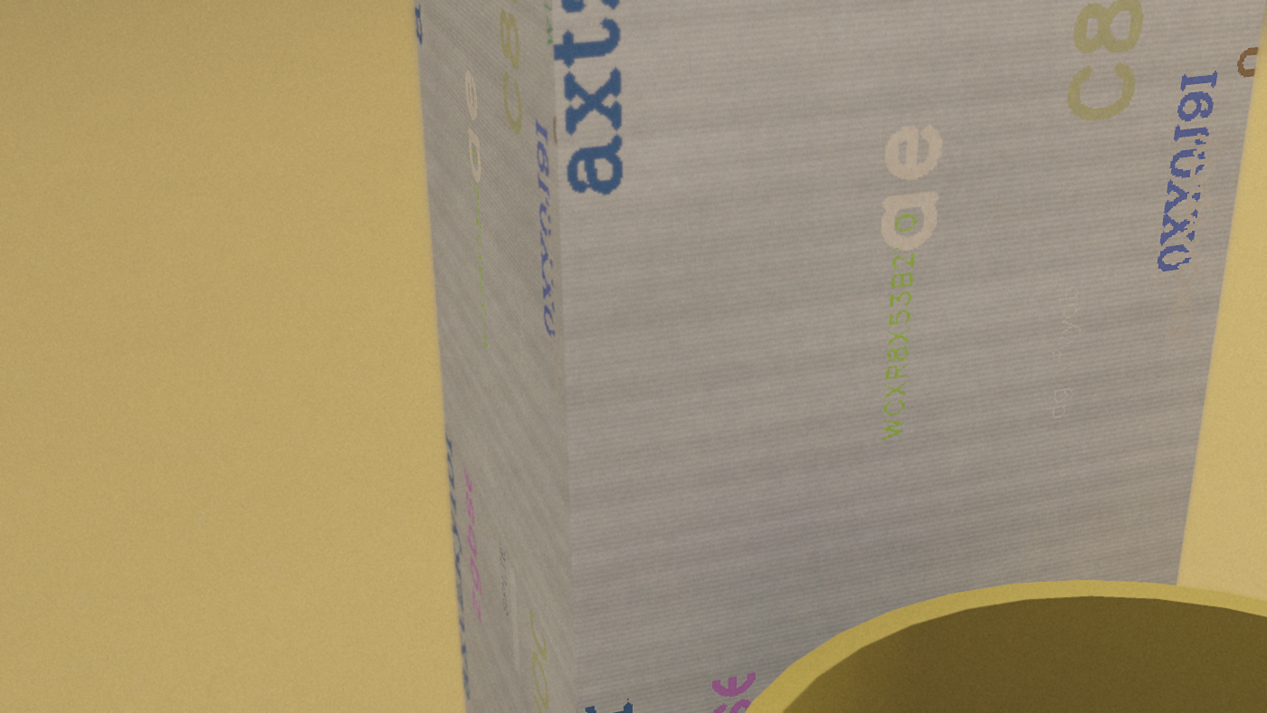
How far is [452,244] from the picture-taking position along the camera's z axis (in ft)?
0.67

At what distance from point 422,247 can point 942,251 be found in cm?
41.5

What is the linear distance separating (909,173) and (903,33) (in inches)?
0.56

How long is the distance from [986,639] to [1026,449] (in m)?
0.03

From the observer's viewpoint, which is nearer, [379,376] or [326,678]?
[326,678]

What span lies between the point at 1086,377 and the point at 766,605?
0.04m

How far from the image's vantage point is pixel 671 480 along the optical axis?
6.27 inches

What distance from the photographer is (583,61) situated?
0.14 meters

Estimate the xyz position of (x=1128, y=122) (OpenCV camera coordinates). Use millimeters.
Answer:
(52, -25, 160)

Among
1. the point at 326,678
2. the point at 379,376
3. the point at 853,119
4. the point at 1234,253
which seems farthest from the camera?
the point at 1234,253

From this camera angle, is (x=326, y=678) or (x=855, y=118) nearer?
(x=855, y=118)

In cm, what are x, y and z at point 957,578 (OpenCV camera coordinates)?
(3.8, 2.6, 17.7)

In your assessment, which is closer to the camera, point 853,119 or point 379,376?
point 853,119

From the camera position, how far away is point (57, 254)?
55.7cm

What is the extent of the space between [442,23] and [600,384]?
60 mm

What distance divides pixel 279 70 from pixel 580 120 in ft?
2.35

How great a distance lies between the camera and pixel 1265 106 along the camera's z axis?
0.72 meters

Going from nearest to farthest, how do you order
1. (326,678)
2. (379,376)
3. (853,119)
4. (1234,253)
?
(853,119) < (326,678) < (379,376) < (1234,253)

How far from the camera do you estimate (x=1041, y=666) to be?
0.16 meters

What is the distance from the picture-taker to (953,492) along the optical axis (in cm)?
17.2

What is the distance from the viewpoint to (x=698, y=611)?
0.17 meters

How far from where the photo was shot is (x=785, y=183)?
15.0 centimetres

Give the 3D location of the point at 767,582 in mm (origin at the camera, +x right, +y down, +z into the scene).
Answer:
(15, 25, 168)
